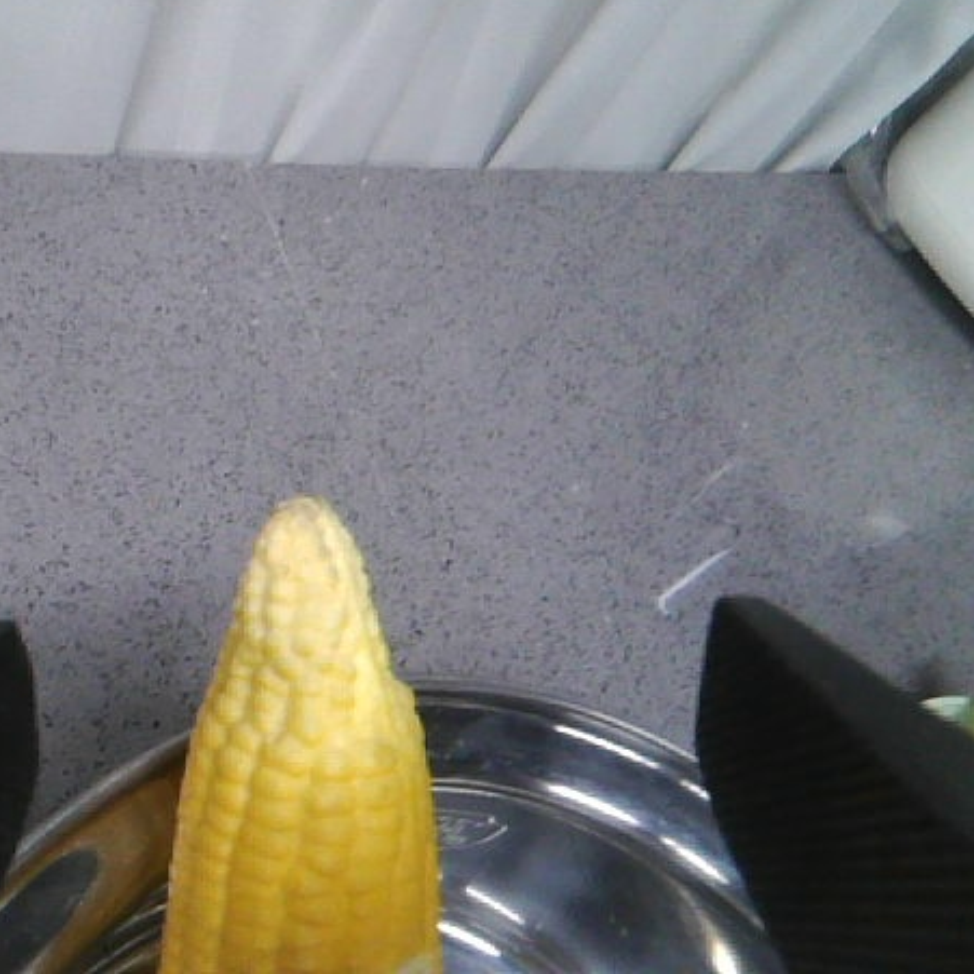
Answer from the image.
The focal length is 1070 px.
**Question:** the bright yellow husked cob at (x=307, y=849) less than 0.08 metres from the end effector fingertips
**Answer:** Yep.

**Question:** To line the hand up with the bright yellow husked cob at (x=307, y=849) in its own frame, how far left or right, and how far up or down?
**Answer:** 0.008 metres left, then 0.041 metres down.

